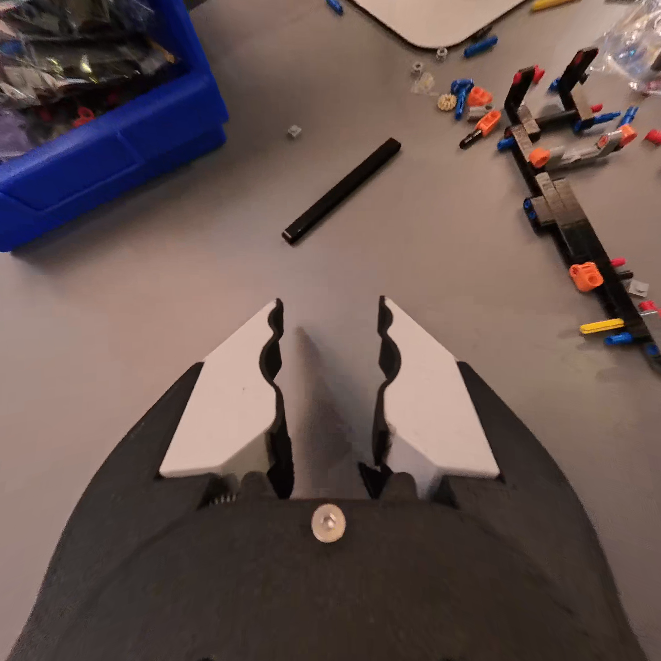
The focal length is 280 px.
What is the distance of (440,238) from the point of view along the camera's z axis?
173 mm

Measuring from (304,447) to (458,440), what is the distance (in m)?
0.101

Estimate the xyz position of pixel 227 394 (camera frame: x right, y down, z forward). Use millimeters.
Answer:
(-30, 18, 80)

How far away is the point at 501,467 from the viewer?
0.062m

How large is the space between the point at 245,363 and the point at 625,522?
182 mm

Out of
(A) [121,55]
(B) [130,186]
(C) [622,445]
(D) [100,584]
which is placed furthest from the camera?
(B) [130,186]

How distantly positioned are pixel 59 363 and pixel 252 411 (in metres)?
0.186

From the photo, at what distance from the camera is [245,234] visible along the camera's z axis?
0.190 meters

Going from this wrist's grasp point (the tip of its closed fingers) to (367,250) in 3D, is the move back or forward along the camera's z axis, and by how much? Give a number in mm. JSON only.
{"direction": "forward", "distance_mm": 25}

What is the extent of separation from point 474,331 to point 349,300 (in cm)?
7.3

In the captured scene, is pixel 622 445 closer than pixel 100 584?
No

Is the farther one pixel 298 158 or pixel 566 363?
pixel 298 158

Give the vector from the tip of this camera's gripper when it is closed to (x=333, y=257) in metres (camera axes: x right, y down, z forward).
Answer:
(0.002, -0.031, 0.026)

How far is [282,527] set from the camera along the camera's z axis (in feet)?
0.159

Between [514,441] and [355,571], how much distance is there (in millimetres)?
48

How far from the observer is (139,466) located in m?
0.062

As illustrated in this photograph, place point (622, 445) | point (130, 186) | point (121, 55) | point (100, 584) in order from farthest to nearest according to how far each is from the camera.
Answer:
point (130, 186) → point (121, 55) → point (622, 445) → point (100, 584)

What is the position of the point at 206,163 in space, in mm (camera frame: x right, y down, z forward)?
(-94, -127, 211)

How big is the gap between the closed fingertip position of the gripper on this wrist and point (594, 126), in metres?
0.211

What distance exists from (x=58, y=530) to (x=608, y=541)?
0.906ft

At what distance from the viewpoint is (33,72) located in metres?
0.153

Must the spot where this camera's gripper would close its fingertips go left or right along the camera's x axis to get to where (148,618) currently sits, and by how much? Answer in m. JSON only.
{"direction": "left", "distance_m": 0.026}

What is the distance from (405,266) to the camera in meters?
0.171

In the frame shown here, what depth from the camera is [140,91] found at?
184 millimetres

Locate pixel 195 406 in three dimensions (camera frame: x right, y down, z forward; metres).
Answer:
(-0.037, 0.021, 0.076)

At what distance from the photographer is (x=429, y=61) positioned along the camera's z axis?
0.213 metres

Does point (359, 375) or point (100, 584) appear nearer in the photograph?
point (100, 584)
